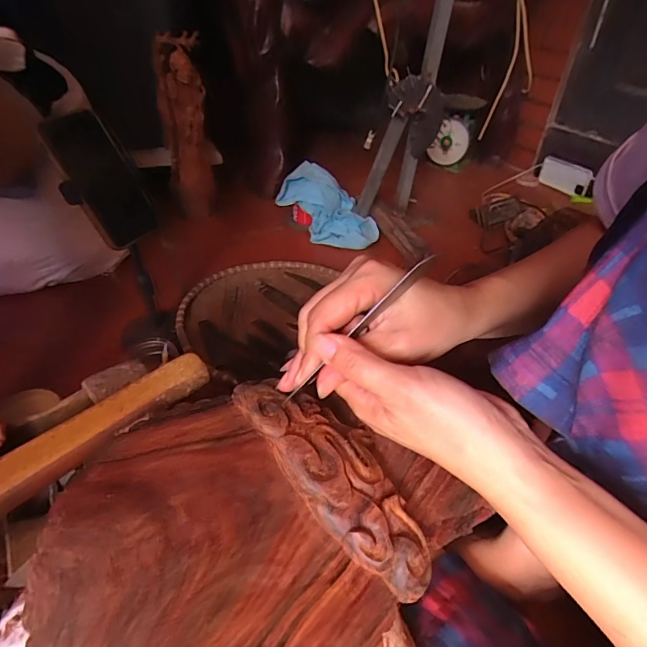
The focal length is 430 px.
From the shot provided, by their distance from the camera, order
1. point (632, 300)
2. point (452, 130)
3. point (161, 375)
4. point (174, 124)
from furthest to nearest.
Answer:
point (452, 130) → point (174, 124) → point (161, 375) → point (632, 300)

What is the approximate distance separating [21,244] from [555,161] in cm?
132.0

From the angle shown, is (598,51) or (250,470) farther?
(598,51)

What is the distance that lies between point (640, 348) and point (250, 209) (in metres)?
0.973

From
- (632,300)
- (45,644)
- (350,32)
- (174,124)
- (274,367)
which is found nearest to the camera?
(45,644)

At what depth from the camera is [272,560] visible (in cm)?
21.8

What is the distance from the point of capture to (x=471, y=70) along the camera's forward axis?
1.295 m

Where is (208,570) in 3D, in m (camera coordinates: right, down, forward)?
(-0.055, 0.118, 0.205)

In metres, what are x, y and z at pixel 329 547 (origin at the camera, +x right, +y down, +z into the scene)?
(0.003, 0.122, 0.233)

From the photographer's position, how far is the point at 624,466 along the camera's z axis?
268 mm

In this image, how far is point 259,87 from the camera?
0.999 metres

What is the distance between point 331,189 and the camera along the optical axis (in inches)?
37.11

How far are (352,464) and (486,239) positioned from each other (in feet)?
2.855

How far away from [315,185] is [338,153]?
0.708m

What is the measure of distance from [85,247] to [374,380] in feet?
2.479

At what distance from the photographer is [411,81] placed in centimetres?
79.9

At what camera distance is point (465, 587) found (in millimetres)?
342

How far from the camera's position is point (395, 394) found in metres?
0.222

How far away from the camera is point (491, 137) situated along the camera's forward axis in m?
1.300

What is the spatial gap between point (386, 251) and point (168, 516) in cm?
80.2

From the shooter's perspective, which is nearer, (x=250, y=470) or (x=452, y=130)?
(x=250, y=470)

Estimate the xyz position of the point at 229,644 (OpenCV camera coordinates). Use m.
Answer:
(-0.042, 0.142, 0.189)
